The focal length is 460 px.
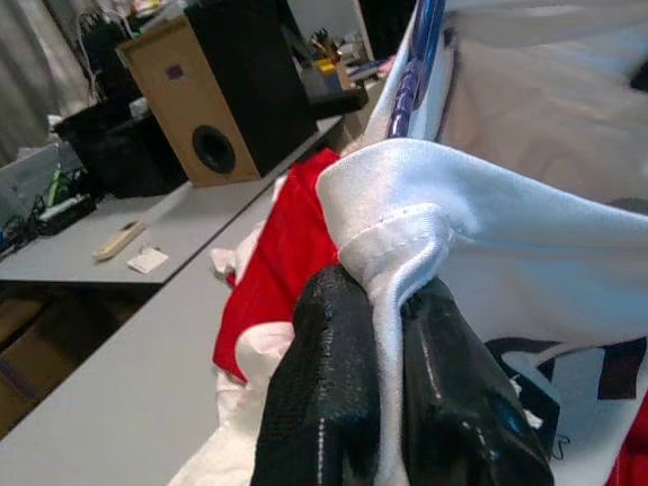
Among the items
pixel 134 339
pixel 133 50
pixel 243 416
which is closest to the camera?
pixel 243 416

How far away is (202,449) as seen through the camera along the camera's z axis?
399 millimetres

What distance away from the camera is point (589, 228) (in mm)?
93

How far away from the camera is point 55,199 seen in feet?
4.184

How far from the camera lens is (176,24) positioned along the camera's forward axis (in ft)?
2.781

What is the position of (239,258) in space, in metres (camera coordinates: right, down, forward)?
(-0.112, 0.021, 0.608)

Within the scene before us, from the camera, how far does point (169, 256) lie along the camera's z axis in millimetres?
798

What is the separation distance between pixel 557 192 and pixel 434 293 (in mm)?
36

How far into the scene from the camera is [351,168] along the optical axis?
3.24 inches

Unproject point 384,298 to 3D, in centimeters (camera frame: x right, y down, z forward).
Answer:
(0.9, 0.9, 7.0)

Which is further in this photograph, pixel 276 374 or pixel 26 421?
pixel 26 421

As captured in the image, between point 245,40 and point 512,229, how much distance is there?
957 mm

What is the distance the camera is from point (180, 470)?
0.394 metres

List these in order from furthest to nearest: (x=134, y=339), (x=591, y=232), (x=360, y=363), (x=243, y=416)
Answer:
1. (x=134, y=339)
2. (x=243, y=416)
3. (x=591, y=232)
4. (x=360, y=363)

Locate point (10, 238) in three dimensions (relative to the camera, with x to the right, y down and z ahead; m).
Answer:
(-0.810, -0.011, 1.196)

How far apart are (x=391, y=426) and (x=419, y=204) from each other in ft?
0.116

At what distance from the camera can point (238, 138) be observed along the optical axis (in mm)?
937

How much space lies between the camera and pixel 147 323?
63.6 cm

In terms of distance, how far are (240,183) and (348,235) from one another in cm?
94.0

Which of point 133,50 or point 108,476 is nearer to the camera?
point 108,476

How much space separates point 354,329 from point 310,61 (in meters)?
1.284

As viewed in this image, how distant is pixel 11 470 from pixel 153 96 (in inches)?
29.11

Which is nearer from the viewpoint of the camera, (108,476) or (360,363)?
(360,363)
